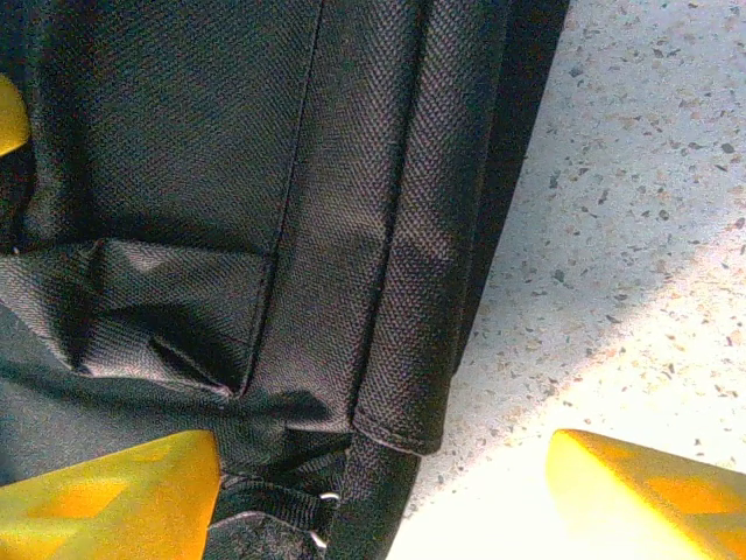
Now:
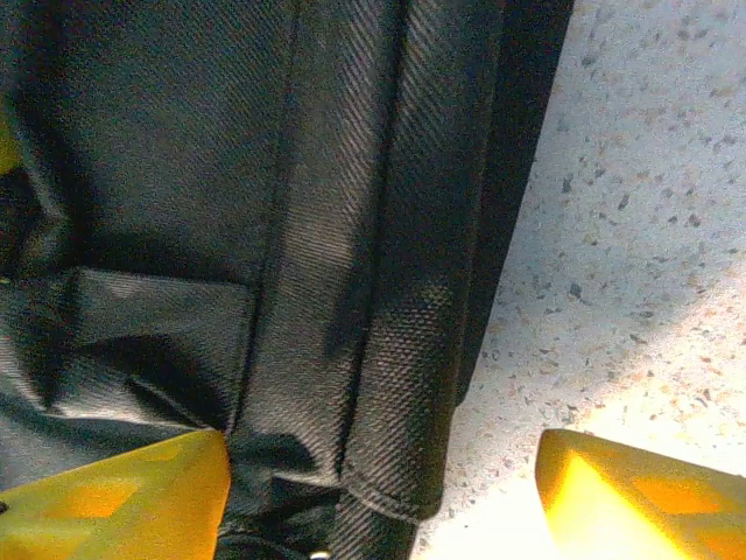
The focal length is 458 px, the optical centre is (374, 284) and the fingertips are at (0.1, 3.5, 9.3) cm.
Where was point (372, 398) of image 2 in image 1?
[384, 348]
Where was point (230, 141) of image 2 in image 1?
[248, 119]
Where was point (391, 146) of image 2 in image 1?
[408, 128]
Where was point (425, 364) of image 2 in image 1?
[433, 316]
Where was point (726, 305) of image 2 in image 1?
[689, 289]
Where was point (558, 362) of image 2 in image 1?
[542, 339]
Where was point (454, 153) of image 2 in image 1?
[462, 139]
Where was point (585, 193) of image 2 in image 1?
[570, 188]
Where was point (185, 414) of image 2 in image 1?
[203, 373]
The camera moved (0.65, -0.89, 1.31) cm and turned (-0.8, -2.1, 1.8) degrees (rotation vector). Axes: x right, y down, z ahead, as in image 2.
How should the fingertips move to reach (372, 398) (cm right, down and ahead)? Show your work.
Same point in image 1: (384, 348)
Lens distortion: small
Without the rotation = (384, 348) rotated by (0.8, 2.1, -1.8) degrees = (403, 341)
Disparity in y = 341 − 398 = -57 px
Pixels from centre = 341 − 284 = 57 px
Depth = (focal length × move down − pixels from centre × move ahead) ÷ disparity = (458 × (-0.89) − 57 × 1.31) ÷ (-57) = (-407.62 − 74.67) ÷ (-57) = -482.29 ÷ (-57) = 8.5 cm
Right of the camera = (x − centre x) × depth ÷ focal length = (372 − 374) × 8.5 ÷ 458 = 0.0 cm
Down from the camera = (y − centre y) × depth ÷ focal length = (398 − 284) × 8.5 ÷ 458 = 2.1 cm
Offset = (right, down, depth) − fingertips = (0.0, 2.1, 8.5) − (0.1, 3.5, 9.3) = (-0.1, -1.4, -0.8) cm
Between the fingers? maybe
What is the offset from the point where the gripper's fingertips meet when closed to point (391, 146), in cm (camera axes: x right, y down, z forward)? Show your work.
Same point in image 1: (408, 128)
Lens distortion: small
Without the rotation = (408, 128) rotated by (0.8, 2.1, -1.8) degrees = (420, 119)
Disparity in x = 420 − 391 = 29 px
Pixels from centre = 420 − 374 = 46 px
Depth = (focal length × move right − pixels from centre × move ahead) ÷ disparity = (458 × 0.65 − 46 × 1.31) ÷ 29 = (297.7 − 60.26) ÷ 29 = 237.44 ÷ 29 = 8.2 cm
Right of the camera = (x − centre x) × depth ÷ focal length = (391 − 374) × 8.2 ÷ 458 = 0.3 cm
Down from the camera = (y − centre y) × depth ÷ focal length = (146 − 284) × 8.2 ÷ 458 = -2.5 cm
Offset = (right, down, depth) − fingertips = (0.3, -2.5, 8.2) − (0.1, 3.5, 9.3) = (0.2, -6.0, -1.1) cm
Between the fingers? no
